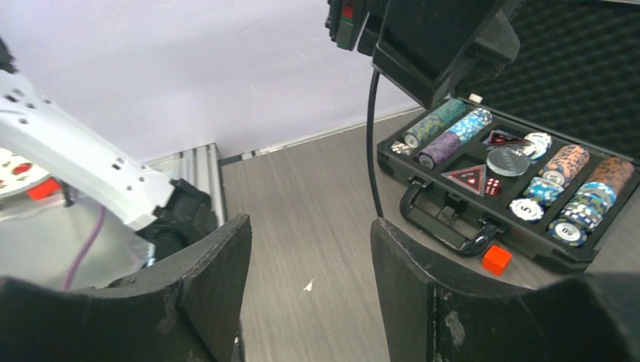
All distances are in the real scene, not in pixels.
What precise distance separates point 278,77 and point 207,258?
2.054ft

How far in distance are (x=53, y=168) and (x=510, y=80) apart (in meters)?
0.695

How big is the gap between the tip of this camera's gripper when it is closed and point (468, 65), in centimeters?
11.8

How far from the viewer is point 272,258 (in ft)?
1.640

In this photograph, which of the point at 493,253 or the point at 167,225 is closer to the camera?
the point at 167,225

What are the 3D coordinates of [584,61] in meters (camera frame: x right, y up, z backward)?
(0.427, 0.197, -0.514)

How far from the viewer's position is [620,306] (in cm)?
3.3

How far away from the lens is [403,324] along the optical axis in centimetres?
9.4

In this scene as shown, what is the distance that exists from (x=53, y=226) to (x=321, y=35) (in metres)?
0.628

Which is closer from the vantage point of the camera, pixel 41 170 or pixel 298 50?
pixel 298 50

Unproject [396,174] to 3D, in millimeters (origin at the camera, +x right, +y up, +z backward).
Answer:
(138, 18, -558)

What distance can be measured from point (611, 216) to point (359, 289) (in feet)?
1.104

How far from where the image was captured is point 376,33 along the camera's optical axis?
0.583ft

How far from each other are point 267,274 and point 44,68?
514 mm

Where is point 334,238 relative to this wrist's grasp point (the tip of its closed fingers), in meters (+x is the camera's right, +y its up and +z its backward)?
(0.032, -0.066, -0.360)

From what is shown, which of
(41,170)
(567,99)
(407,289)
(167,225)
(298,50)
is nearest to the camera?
(407,289)

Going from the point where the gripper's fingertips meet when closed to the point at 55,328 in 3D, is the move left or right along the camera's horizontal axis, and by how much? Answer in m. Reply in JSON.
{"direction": "left", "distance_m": 0.031}

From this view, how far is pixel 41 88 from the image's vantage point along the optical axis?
56.8 centimetres

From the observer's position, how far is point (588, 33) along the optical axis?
0.508 m

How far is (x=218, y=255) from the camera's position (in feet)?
0.326

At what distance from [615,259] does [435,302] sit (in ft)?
1.696

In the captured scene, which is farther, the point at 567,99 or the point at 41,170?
the point at 41,170

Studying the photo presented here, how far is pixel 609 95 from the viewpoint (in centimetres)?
49.3

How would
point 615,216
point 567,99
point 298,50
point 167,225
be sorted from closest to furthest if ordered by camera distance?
1. point 167,225
2. point 615,216
3. point 567,99
4. point 298,50

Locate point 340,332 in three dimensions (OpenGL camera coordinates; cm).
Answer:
(3.0, -18.5, -40.8)

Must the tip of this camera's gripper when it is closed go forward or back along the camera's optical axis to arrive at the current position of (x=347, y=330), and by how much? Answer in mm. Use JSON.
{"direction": "forward", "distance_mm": 259}

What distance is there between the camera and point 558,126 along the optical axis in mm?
535
